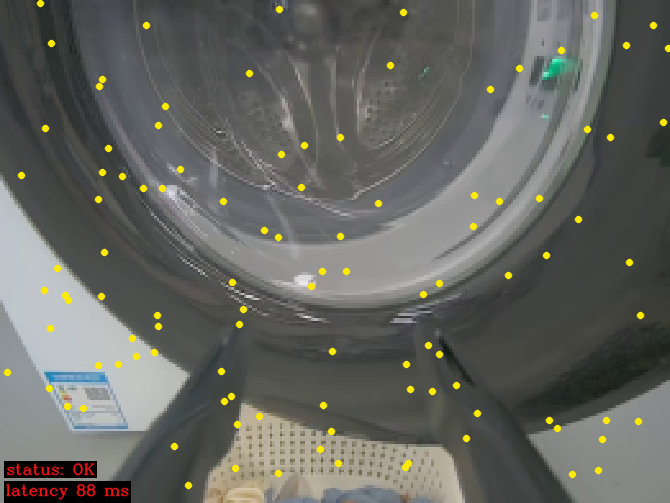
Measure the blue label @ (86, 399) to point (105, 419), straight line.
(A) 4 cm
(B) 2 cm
A
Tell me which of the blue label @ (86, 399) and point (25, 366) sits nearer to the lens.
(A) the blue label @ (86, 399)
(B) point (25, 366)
A
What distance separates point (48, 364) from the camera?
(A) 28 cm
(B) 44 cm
B
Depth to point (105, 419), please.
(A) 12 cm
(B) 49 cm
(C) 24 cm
B
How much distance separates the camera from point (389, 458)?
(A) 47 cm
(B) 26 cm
A
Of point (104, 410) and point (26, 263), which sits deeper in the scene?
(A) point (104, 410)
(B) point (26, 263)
A
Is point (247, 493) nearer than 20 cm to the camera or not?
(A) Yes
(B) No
B
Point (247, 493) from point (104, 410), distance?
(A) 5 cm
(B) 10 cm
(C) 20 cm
C
